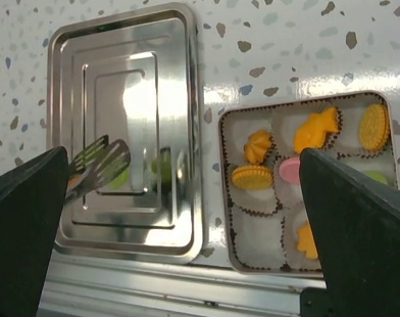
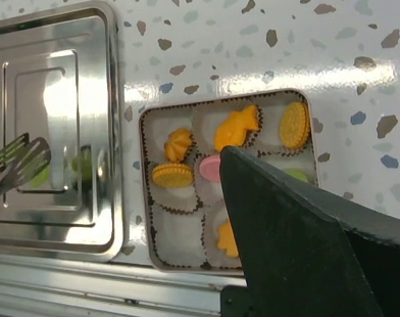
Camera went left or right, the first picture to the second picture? right
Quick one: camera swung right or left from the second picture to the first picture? left
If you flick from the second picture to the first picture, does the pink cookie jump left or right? right
